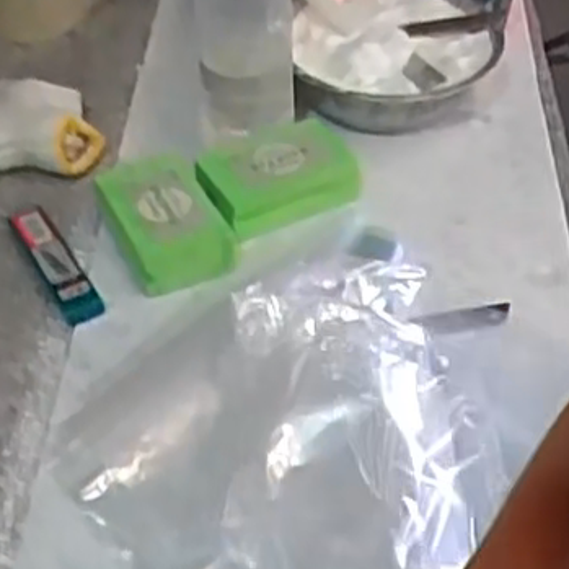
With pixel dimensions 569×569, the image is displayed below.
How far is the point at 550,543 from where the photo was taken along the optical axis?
0.37 meters

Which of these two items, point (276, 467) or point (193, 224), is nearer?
point (276, 467)

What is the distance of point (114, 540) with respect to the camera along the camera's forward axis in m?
0.53

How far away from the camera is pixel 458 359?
0.58 metres

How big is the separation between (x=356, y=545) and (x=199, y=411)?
0.12 meters

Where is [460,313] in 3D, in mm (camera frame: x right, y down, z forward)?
(105, 18, 640)

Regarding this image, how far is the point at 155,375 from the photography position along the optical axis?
601 millimetres

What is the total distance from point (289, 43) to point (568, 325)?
0.919 feet

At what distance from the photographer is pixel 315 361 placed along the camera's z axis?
1.780ft

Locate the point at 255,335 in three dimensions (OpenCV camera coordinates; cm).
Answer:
(-1.5, 2.6, 56.1)

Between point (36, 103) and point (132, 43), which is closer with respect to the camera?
point (36, 103)

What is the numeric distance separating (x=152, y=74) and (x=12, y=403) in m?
0.36

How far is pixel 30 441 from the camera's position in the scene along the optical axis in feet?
1.96

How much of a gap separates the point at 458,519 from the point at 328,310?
0.423 ft

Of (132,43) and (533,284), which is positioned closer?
(533,284)

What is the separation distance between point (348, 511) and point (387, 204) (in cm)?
26.8

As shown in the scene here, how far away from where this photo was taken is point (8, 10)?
919mm

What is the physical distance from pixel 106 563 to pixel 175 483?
0.05 metres

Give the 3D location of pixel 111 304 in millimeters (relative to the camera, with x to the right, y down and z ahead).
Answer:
(-104, 12, 656)

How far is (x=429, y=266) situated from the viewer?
673 millimetres

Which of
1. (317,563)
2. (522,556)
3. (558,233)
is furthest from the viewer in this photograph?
(558,233)

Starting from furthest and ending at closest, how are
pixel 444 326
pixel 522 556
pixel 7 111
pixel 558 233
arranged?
pixel 7 111
pixel 558 233
pixel 444 326
pixel 522 556

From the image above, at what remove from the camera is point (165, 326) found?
638 mm
